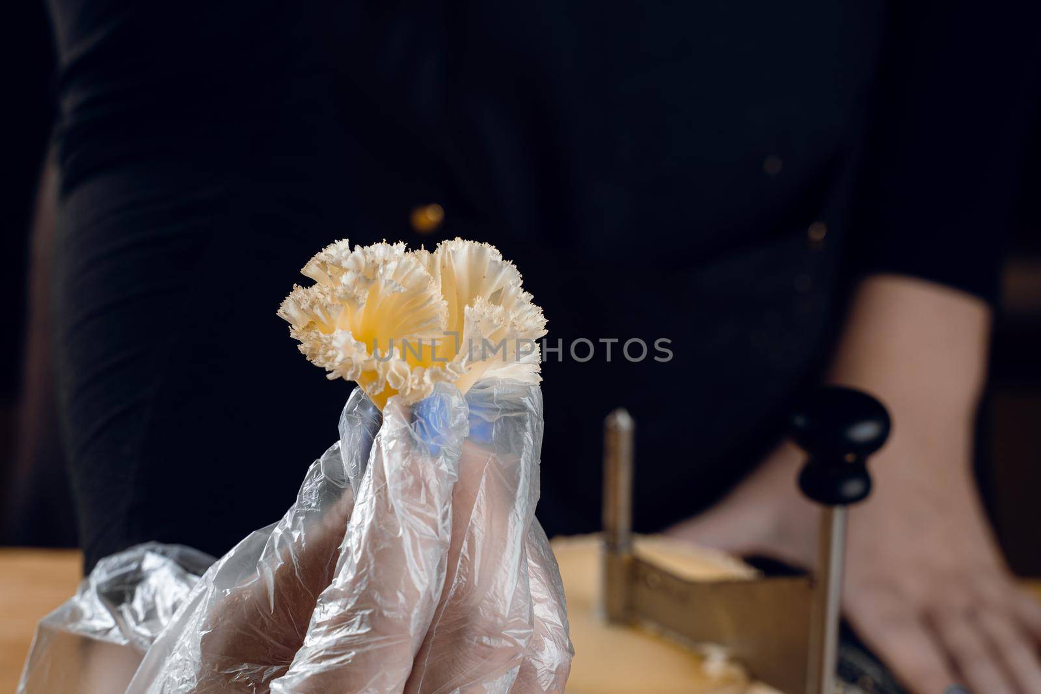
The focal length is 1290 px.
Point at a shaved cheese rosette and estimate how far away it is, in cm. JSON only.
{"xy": [416, 317], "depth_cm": 27.8}
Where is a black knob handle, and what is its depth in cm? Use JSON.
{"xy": [838, 443], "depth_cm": 37.4}
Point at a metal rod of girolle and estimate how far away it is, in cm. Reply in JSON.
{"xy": [617, 512], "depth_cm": 46.8}
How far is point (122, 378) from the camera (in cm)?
42.2
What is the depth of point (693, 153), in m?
0.584
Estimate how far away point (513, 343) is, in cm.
28.4
